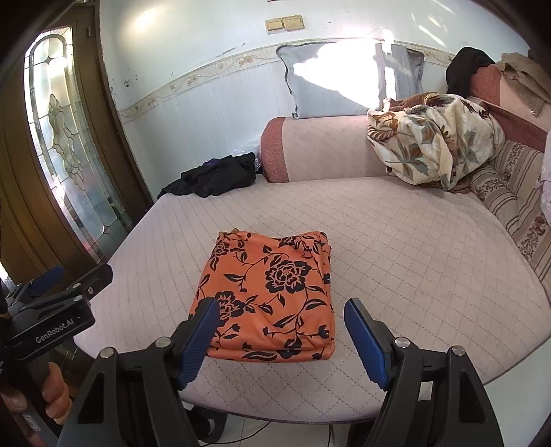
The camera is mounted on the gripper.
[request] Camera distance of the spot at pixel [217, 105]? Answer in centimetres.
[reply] 80.7 cm.
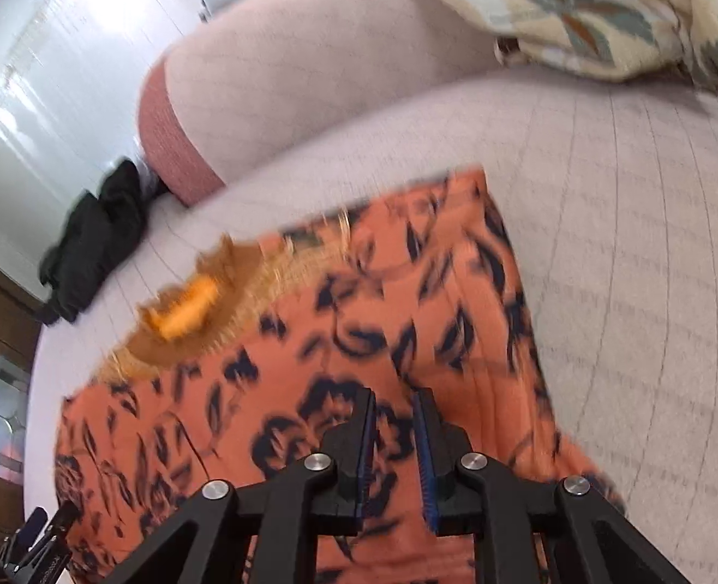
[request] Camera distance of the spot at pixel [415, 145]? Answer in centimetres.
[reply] 27.1 cm.
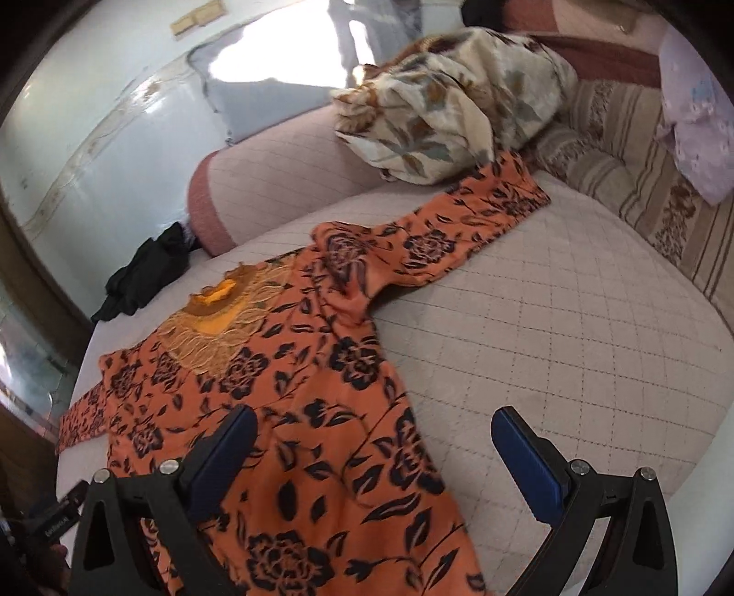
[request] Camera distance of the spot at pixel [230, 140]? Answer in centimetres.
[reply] 58.4 cm.
